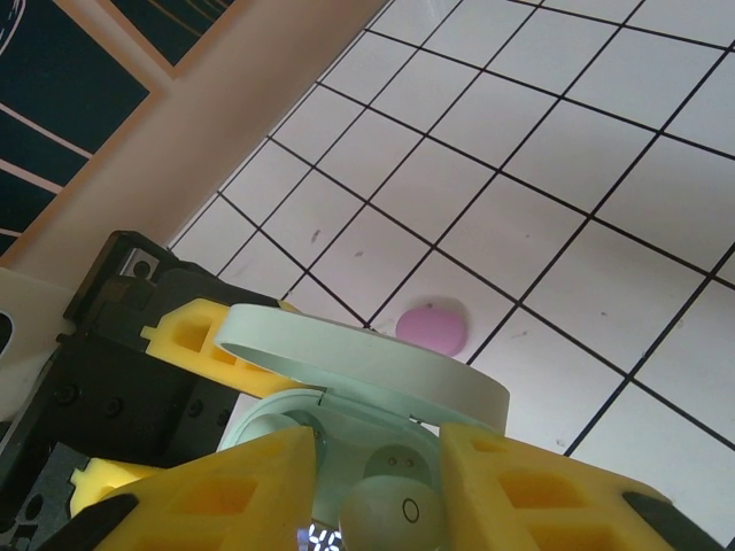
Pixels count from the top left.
Moving the center of a region of interest from the pink earbud located at <431, 325> over to the tile located at <574, 150>, is the horizontal move to the left or right?
Answer: right
Were the wrist camera rolled upside down about its lens axis, would the tile located at <574, 150> show up to the left or right of the pink earbud located at <431, 325>?
Answer: left
